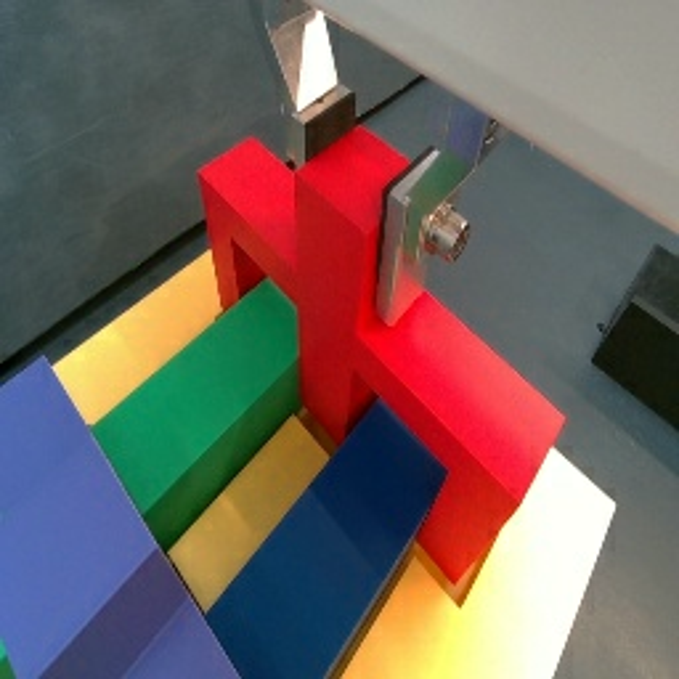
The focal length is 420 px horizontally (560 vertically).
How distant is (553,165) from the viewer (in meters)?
0.423

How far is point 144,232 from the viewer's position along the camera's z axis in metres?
0.309

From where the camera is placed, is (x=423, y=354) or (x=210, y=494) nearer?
(x=423, y=354)

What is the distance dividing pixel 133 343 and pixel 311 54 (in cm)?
14.8

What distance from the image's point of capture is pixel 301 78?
123 millimetres

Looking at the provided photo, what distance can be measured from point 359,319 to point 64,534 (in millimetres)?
91

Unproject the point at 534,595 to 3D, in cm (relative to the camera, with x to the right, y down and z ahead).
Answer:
(8.3, 7.8, 16.8)

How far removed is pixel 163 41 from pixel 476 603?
1.131 ft

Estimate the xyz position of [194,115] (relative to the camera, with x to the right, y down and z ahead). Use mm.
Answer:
(-109, -136, 329)

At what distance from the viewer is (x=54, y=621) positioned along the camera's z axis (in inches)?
3.41

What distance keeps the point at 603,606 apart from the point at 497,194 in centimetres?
27.2

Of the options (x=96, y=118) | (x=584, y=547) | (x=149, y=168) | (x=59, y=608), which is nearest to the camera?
(x=59, y=608)

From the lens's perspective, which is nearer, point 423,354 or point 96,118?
point 423,354

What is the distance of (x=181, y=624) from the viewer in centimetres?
11.6

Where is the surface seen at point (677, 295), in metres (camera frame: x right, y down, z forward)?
(0.259, -0.026, 0.307)

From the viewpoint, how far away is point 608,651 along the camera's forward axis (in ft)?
0.689

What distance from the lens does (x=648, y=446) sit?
0.270m

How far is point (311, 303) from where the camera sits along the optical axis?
0.506 feet

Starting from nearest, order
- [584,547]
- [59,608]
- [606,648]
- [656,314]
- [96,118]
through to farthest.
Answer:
[59,608]
[584,547]
[606,648]
[656,314]
[96,118]

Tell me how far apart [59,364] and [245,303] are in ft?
0.323

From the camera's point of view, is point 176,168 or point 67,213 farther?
point 176,168

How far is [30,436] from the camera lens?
14.1 cm

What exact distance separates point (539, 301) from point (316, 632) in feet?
0.904
